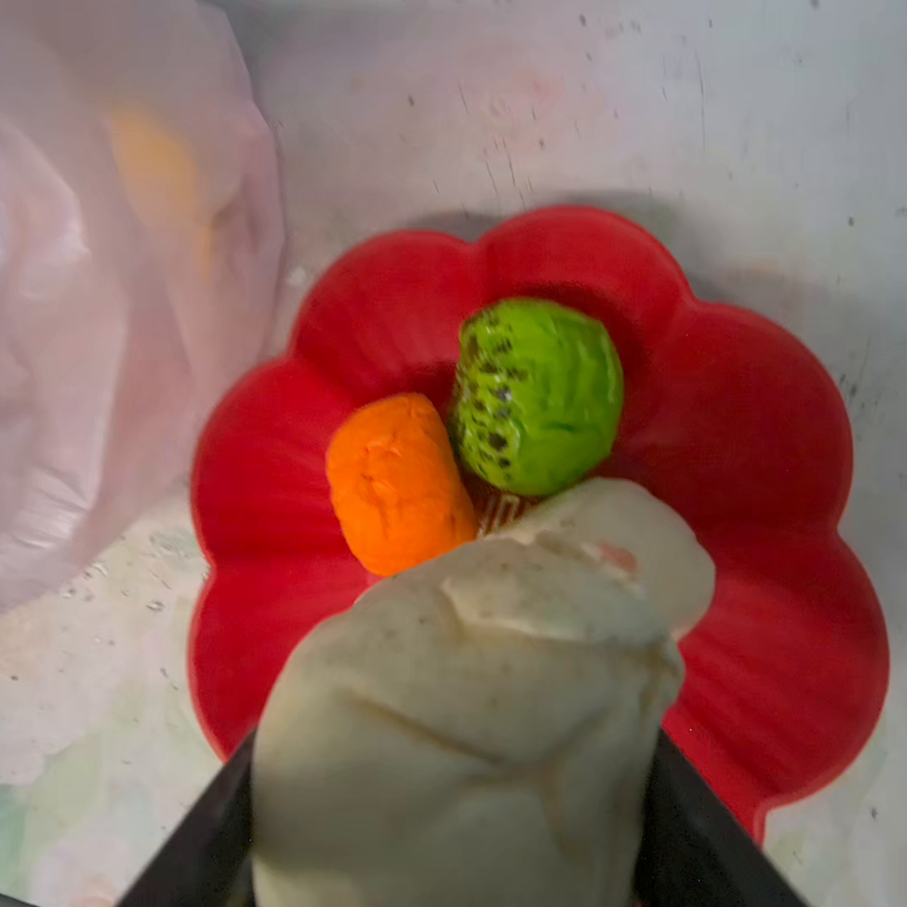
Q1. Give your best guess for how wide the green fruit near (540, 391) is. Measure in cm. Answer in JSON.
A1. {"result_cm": 6.0}

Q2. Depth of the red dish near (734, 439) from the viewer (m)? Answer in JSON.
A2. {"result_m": 0.217}

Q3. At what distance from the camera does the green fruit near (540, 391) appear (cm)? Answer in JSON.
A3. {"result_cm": 19.3}

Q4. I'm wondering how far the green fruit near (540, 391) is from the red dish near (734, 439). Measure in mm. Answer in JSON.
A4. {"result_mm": 84}

